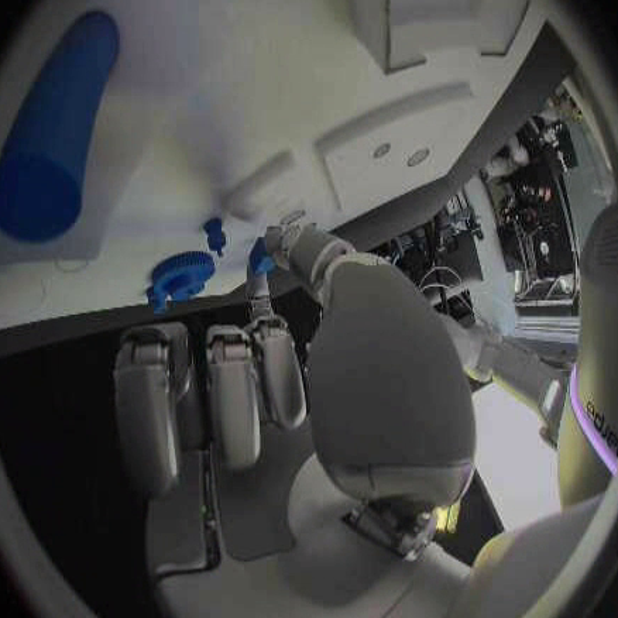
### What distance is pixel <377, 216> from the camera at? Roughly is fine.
Looks like 11 inches.

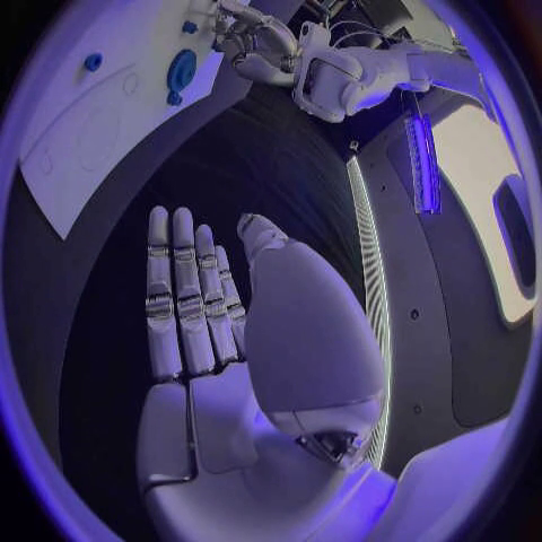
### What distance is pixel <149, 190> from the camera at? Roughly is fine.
Looks like 10 inches.

